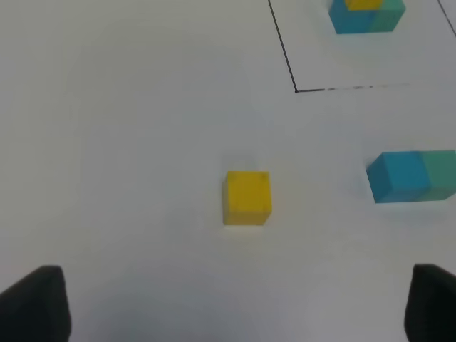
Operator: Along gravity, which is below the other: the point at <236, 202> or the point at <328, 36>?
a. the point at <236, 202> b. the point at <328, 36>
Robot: b
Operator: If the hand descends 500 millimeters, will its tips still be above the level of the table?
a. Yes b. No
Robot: b
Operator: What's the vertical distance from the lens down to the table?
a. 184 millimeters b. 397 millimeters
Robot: b
